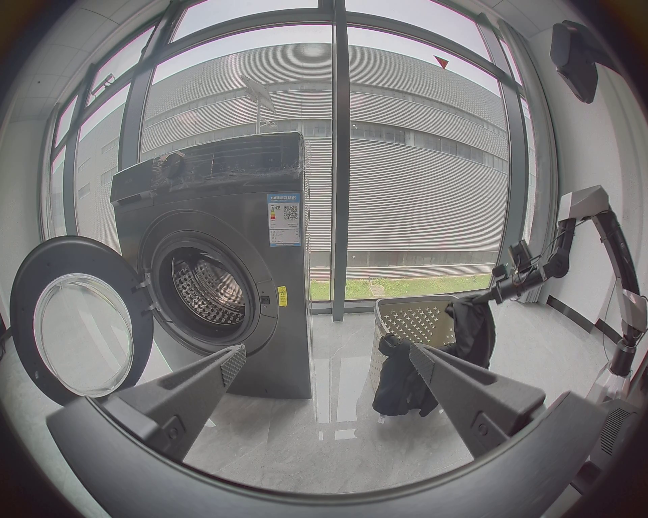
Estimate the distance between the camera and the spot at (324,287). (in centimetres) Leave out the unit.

112.8

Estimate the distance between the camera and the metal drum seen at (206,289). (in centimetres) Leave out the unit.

53.8

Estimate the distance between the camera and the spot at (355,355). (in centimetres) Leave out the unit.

77.8

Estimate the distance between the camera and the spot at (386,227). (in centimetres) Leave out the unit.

103.4

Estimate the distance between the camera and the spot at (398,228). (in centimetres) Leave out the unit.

103.9

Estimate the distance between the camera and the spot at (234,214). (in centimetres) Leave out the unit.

33.6

